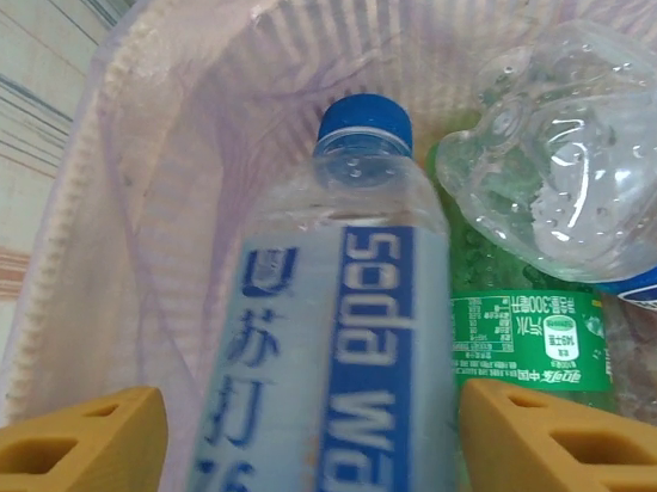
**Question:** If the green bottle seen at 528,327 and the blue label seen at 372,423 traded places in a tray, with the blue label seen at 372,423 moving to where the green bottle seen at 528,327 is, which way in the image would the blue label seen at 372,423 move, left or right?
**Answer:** right

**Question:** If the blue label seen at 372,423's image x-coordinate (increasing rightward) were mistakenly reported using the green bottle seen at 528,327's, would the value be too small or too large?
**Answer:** too large

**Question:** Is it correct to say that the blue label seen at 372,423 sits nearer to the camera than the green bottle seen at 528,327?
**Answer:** yes

